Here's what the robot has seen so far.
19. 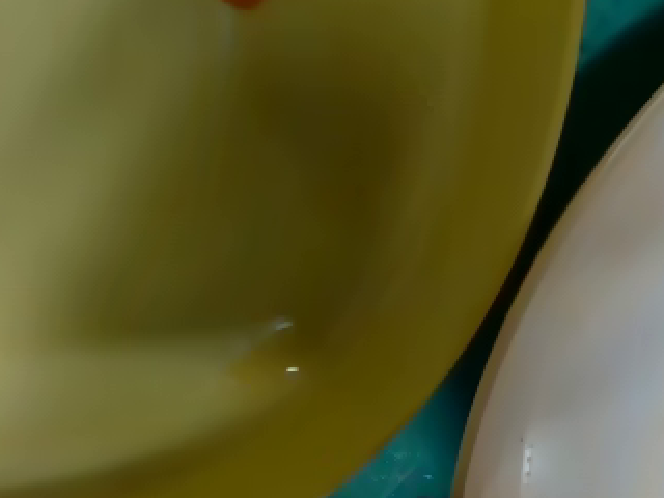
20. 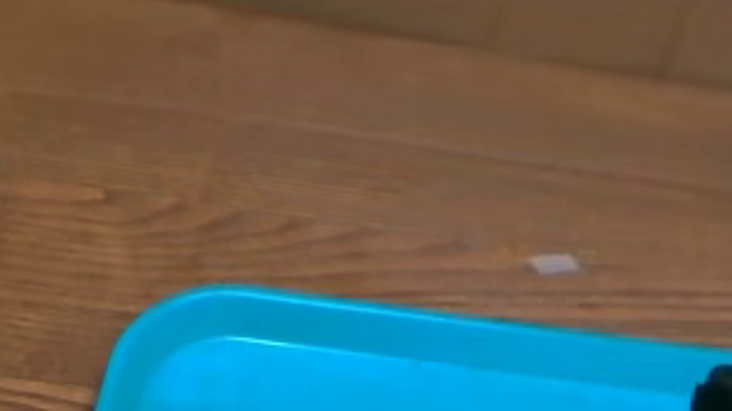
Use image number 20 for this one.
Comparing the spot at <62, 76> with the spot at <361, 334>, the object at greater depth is the spot at <62, 76>.
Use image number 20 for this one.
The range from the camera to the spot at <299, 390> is 315 mm.
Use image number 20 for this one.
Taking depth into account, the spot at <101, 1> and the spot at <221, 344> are 351 mm apart.
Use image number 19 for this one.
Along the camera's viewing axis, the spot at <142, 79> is 100 mm out.
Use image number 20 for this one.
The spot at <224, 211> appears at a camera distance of 400 mm.
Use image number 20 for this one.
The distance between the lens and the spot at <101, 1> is 570 mm.
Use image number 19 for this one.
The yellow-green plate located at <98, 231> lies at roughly 107 mm from the camera.
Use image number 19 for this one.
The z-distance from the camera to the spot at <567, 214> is 90 mm.
